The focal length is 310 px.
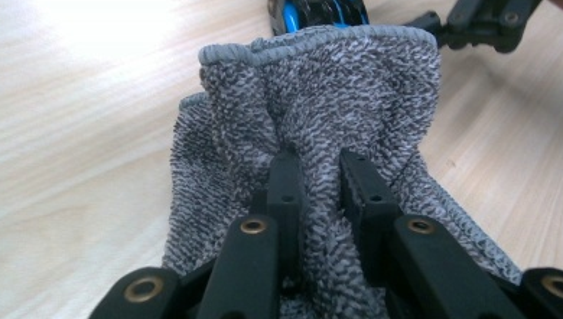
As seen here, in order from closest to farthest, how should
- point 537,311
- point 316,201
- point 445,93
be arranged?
point 537,311
point 316,201
point 445,93

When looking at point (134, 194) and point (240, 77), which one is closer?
point (240, 77)

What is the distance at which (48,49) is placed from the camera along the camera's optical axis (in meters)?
0.175

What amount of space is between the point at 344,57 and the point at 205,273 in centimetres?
7.2

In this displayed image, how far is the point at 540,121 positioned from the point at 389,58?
0.217 m

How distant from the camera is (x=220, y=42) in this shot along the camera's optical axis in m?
0.207

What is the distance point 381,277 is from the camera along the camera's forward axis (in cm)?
7.7

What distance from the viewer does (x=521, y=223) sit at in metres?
0.181

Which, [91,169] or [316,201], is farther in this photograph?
[91,169]

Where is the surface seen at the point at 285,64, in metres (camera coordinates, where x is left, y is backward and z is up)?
(-0.001, -0.096, 0.029)

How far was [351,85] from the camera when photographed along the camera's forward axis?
0.097 metres

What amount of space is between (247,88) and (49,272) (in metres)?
0.107

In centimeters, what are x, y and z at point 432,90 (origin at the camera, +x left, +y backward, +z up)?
(-4.8, -9.9, 2.2)

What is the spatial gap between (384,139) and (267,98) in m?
0.041

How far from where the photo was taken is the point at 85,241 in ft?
0.429

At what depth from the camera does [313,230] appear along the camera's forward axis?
84 mm

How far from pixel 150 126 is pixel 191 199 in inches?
2.94

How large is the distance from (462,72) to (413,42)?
187mm

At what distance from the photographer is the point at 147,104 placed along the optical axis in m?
0.171

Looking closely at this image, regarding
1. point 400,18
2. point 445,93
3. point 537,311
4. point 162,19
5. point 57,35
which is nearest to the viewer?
point 537,311

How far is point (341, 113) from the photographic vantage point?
99 millimetres

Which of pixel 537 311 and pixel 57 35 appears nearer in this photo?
pixel 537 311

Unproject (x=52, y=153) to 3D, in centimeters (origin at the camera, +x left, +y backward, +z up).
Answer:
(10.6, -14.7, 0.3)
